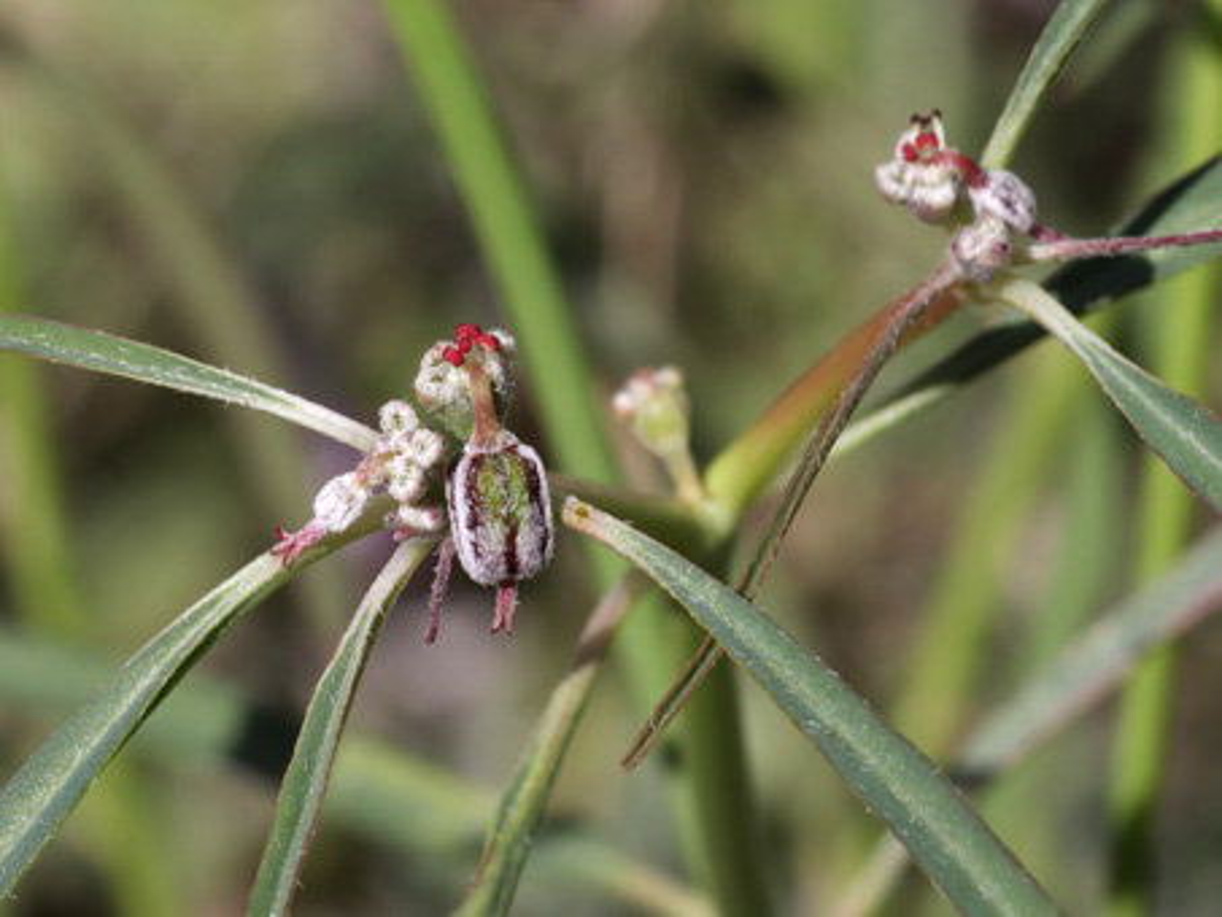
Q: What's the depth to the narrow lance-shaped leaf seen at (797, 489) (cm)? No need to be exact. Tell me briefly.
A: Roughly 7 cm.
